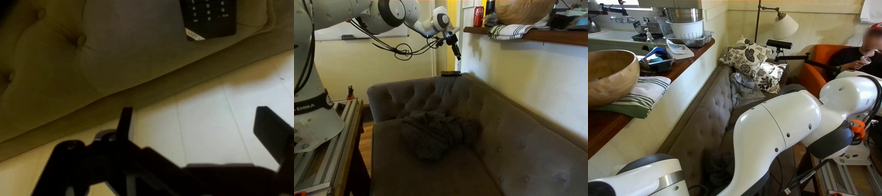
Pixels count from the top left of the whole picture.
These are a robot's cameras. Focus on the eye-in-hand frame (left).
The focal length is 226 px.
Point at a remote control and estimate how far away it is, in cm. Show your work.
Pixel: (209, 7)
Opposite edges: (180, 7), (236, 7)
Apparent size = 236 - 180 = 56 px
True size: about 5.5 cm
Distance from the camera = focal length * true size / apparent size = 226 * 5.5 / 56 = 22.2 cm
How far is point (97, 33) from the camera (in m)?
0.322
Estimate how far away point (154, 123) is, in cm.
39.3
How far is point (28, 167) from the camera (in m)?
0.481
